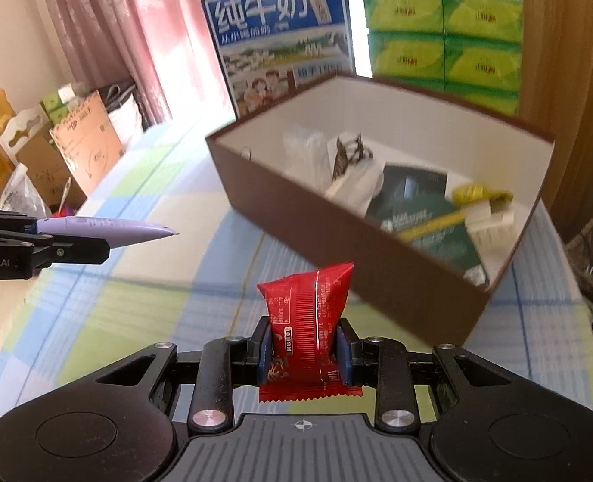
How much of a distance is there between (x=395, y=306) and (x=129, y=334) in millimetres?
299

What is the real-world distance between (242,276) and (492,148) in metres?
0.347

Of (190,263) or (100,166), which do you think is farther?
(100,166)

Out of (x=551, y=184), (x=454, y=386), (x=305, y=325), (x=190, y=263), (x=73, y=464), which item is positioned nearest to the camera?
(x=73, y=464)

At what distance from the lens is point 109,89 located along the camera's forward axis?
1236mm

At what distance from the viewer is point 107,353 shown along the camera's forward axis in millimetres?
321

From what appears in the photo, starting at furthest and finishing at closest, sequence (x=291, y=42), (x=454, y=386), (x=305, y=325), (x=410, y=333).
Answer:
(x=291, y=42) → (x=410, y=333) → (x=305, y=325) → (x=454, y=386)

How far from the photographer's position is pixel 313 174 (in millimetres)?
411

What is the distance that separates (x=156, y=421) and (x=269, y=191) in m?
0.279

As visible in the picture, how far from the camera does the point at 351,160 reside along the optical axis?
1.536 ft

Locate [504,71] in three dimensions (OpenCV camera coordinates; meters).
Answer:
(0.331, -0.275, 0.383)

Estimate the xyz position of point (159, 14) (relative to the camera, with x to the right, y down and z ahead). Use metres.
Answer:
(-0.644, -1.061, 1.129)

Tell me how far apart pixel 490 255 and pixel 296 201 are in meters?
0.206

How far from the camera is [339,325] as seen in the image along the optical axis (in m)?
0.117

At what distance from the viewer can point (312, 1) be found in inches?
15.71

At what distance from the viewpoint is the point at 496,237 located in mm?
277

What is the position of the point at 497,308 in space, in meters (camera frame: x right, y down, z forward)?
(0.204, 0.068, 0.276)

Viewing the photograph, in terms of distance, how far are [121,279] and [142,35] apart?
4.620 feet

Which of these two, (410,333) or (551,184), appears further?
(551,184)

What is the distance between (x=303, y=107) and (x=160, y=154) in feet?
1.126

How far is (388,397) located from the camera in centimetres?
6.2

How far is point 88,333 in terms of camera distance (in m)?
0.343

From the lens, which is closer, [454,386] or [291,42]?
[454,386]
